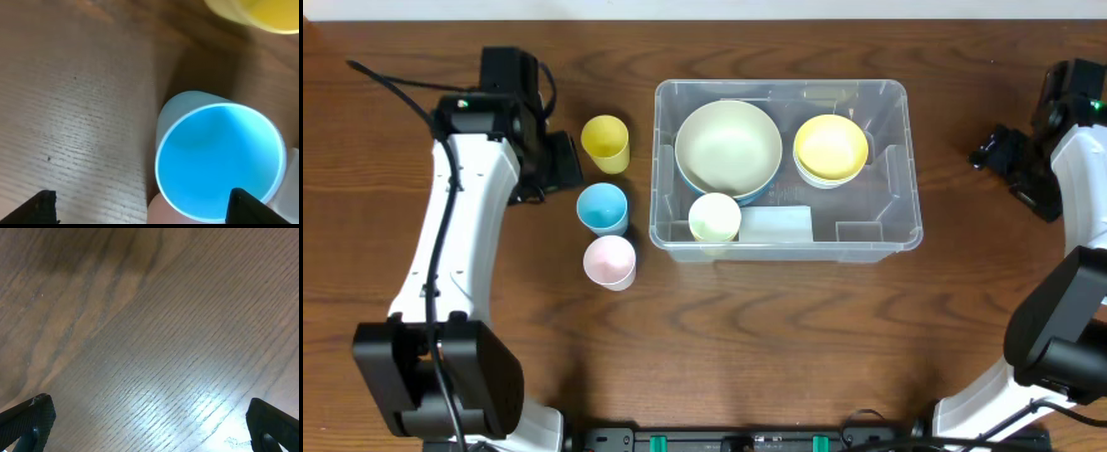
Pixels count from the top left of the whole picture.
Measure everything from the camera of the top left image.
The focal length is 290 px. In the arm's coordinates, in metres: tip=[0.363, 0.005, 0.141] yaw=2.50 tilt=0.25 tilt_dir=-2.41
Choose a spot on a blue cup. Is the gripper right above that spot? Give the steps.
Blue cup: pixel (220, 155)
Spot straight below the gripper: (125, 104)
Offset right in the image ≈ 0.076 m
Offset up in the image ≈ -0.036 m
Image right, in the arm's axes = (cos(yaw), sin(yaw)) = (cos(2.50), sin(2.50)) = (-0.801, 0.598)
Image up, in the arm's axes = (-sin(yaw), cos(yaw)) = (-0.598, -0.801)
Move = offset right * image right + offset up * image up = 0.076 * (-0.801, 0.598) + (-0.036) * (-0.598, -0.801) = (-0.039, 0.074) m
Target = tip + move = (0.363, 0.005) + (-0.039, 0.074) = (0.324, 0.079) m
Length of the move = sqrt((-0.039)^2 + 0.074^2) = 0.084 m
Lined up (within 0.02 m)? 0.084 >= 0.02, so no
